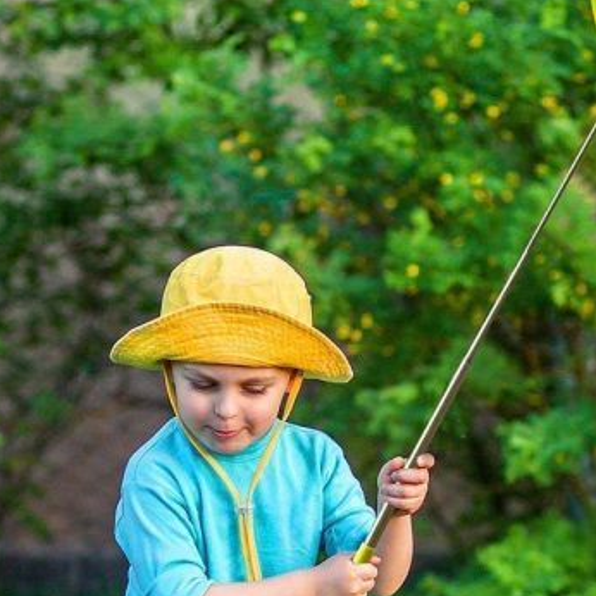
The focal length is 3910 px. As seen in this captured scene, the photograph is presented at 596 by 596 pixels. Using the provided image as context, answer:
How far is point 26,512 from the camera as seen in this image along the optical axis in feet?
42.5

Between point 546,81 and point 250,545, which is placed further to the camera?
point 546,81

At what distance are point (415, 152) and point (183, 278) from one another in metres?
5.06

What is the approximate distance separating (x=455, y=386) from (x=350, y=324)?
5.67m

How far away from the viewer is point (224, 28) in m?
12.5

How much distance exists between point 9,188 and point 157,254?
747 millimetres

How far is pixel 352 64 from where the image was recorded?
10759 millimetres

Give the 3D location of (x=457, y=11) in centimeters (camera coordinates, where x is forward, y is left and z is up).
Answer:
(1053, -43, 77)

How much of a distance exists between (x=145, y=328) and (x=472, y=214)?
4.99 meters

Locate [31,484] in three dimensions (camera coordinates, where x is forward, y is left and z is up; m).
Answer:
(13.00, 0.89, -0.62)

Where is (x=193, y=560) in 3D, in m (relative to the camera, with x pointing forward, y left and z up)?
(5.59, 0.15, -0.38)

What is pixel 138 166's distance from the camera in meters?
12.5

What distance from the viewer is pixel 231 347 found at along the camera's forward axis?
5.55 metres

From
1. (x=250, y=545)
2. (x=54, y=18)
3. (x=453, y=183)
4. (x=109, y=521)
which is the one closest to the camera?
(x=250, y=545)

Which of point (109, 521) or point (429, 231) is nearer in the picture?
point (429, 231)

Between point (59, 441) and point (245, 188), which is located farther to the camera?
point (59, 441)

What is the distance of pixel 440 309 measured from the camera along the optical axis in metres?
11.0

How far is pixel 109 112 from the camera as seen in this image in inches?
478

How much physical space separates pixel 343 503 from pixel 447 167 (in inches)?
190

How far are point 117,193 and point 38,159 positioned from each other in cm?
104

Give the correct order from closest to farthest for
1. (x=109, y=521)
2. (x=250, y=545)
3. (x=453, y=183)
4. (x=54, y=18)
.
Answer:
1. (x=250, y=545)
2. (x=453, y=183)
3. (x=54, y=18)
4. (x=109, y=521)

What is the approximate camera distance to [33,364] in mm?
13349

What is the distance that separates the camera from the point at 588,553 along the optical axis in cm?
1069
